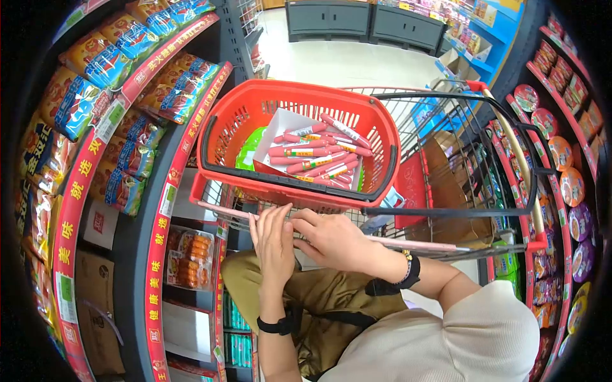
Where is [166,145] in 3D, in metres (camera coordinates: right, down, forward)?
(-0.416, -0.130, 0.431)

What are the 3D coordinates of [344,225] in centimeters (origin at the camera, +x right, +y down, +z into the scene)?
(4.8, 5.3, 29.6)

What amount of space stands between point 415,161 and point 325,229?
43.0 centimetres

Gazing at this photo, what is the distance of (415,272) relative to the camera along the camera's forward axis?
273 millimetres

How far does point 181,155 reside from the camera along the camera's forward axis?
0.424 m

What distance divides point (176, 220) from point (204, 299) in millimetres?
485

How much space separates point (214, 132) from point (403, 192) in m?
0.577

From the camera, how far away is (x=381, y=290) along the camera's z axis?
0.303 metres

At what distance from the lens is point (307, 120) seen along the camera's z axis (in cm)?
56.9

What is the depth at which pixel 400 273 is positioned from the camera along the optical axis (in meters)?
0.268

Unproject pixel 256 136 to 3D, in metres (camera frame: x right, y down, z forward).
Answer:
(-0.185, -0.180, 0.610)

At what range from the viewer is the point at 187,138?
0.449 metres

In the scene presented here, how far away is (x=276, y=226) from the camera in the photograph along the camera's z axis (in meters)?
0.331

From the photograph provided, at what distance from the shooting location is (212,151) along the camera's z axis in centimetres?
43.7

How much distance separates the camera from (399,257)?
280mm
